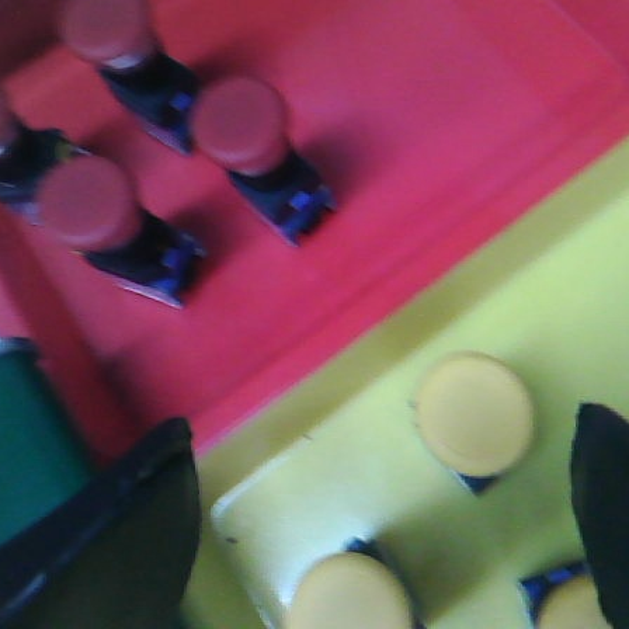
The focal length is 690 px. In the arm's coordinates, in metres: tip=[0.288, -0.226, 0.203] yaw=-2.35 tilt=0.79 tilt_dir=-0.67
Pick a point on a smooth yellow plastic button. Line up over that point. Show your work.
Smooth yellow plastic button: pixel (473, 405)
Where the gripper would land: (446, 537)
Offset right in the image ≈ 0.014 m
Offset up in the image ≈ 0.034 m
Image right, in the arm's axes = (cos(yaw), sin(yaw)) = (cos(-2.35), sin(-2.35)) = (-0.703, -0.711)
Image up, in the arm's axes = (-sin(yaw), cos(yaw)) = (0.711, -0.703)
Move = offset right × image right + offset up × image up = 0.014 × (-0.703, -0.711) + 0.034 × (0.711, -0.703) = (0.014, -0.034) m
Target = tip + move = (0.288, -0.226) + (0.014, -0.034) = (0.302, -0.260) m
Length of the move = √(0.014² + (-0.034)²) = 0.037 m
Lined up before moving (within 0.02 m)? 0.037 ≥ 0.02, so no
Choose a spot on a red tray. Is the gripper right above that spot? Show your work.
Red tray: pixel (452, 89)
Where the gripper would land: (446, 537)
Offset right in the image ≈ 0.017 m
Offset up in the image ≈ 0.209 m
Image right, in the arm's axes = (cos(yaw), sin(yaw)) = (cos(-2.35), sin(-2.35)) = (-0.703, -0.711)
Image up, in the arm's axes = (-sin(yaw), cos(yaw)) = (0.711, -0.703)
Move = offset right × image right + offset up × image up = 0.017 × (-0.703, -0.711) + 0.209 × (0.711, -0.703) = (0.137, -0.159) m
Target = tip + move = (0.288, -0.226) + (0.137, -0.159) = (0.425, -0.385) m
Length of the move = √(0.137² + (-0.159)²) = 0.210 m
Lined up (within 0.02 m)? 0.210 ≥ 0.02, so no
